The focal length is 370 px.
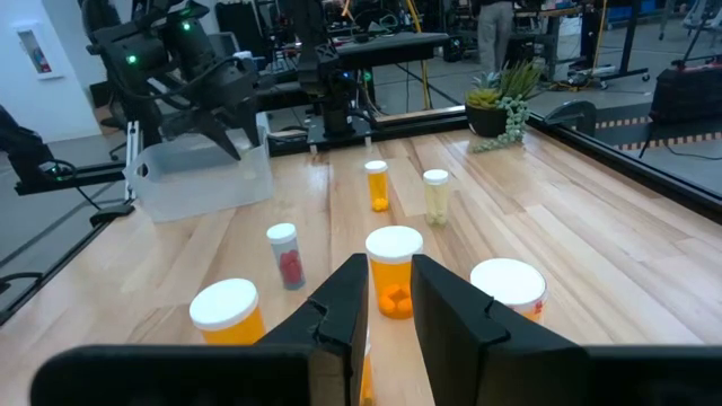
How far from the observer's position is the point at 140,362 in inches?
1.40

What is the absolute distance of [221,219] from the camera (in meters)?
0.515

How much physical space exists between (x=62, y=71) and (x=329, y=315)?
4.787m

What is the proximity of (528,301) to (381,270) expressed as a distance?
0.350 feet

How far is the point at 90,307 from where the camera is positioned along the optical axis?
1.198 ft

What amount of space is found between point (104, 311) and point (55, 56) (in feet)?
14.641

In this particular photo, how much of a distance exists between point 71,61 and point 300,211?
440.4 centimetres

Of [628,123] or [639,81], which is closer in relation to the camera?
[628,123]

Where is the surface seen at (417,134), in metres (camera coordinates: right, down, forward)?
(0.126, -0.145, 0.750)

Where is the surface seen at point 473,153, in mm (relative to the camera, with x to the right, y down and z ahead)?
(200, -88, 625)

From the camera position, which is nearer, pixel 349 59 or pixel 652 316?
pixel 652 316

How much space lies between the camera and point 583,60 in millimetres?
4240

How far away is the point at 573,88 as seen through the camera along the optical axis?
4.336 meters

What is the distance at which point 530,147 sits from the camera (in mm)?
623

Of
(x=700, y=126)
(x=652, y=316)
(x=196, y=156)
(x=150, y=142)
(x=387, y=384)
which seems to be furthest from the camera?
(x=700, y=126)

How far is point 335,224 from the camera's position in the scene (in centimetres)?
46.2

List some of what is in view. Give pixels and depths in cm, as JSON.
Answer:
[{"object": "orange bottle", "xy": [394, 271], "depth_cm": 28.1}]

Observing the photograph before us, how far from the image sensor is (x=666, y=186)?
43.6 cm
